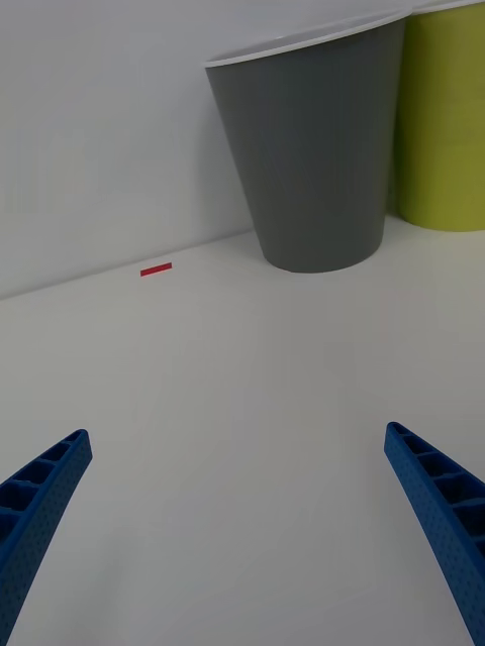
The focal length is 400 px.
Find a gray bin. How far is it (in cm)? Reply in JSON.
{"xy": [314, 152], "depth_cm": 38.0}
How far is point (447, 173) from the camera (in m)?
0.447
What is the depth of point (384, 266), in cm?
45.4
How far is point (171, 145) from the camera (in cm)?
51.4
